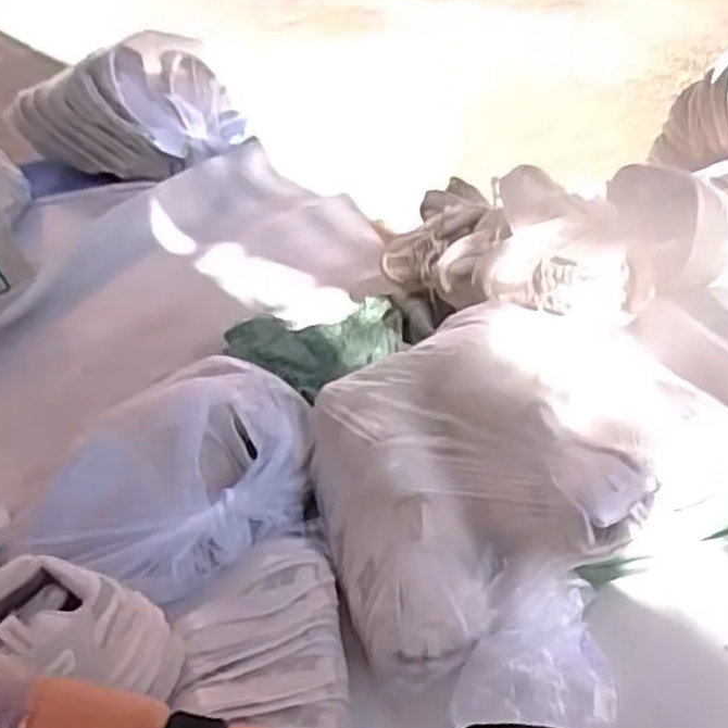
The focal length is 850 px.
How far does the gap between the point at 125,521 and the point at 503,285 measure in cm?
53.0

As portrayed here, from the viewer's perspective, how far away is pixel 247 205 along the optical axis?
6.193 ft

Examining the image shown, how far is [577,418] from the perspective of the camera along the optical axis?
0.913 meters

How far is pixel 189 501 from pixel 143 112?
1266 millimetres

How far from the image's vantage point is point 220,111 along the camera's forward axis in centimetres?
207.8

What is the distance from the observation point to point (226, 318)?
1563mm

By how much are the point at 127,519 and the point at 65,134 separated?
138.8cm

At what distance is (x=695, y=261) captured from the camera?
1029mm

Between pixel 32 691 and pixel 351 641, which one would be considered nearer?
pixel 32 691

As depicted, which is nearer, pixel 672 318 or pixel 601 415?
pixel 601 415

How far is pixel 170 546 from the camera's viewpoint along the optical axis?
0.911 meters

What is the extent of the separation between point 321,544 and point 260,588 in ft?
0.325

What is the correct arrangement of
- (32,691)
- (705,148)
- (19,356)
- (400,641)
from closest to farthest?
(32,691)
(400,641)
(705,148)
(19,356)

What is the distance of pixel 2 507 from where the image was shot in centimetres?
92.3

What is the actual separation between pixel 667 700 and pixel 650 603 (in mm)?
115

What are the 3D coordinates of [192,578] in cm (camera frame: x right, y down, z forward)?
(-18.6, 23.7, 93.8)

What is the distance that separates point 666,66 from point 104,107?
1263mm

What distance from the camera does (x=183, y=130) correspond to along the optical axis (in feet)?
6.461

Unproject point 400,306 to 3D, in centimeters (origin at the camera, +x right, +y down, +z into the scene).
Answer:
(6.1, -8.7, 136.8)

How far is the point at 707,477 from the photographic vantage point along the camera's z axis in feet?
3.006

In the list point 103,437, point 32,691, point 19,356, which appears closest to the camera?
point 32,691

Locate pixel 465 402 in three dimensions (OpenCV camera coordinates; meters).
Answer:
(0.111, 0.042, 0.917)

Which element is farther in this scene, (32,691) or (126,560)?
(126,560)
